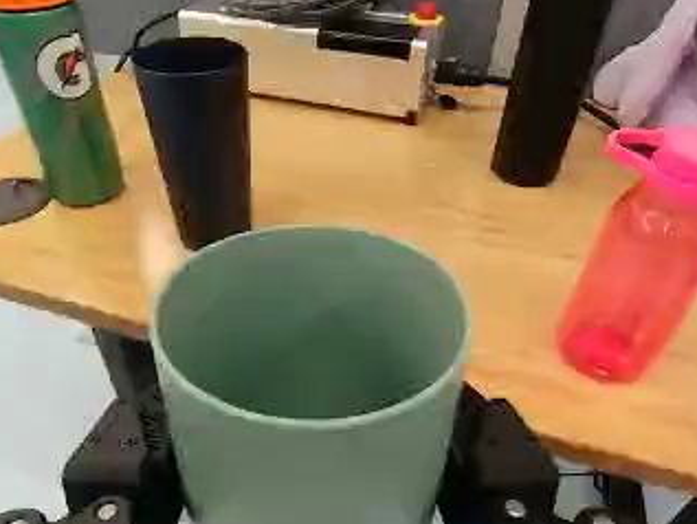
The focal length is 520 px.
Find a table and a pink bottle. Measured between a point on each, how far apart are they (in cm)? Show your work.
Table: at (493, 311), depth ≈ 41.4 cm
Pink bottle: at (651, 269), depth ≈ 30.5 cm
Offset in the image plane ≈ 6.4 cm
Depth offset = 41.4 - 30.5 = 10.9 cm
Distance = √(offset in the image plane² + depth offset²) = √(6.4² + 10.9²) = 12.6 cm
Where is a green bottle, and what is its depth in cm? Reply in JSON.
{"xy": [58, 93], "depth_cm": 43.7}
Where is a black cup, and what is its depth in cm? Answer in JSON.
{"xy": [196, 135], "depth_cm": 38.4}
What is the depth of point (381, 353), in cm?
15.5
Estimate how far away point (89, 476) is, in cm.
12.2
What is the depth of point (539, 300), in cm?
42.4
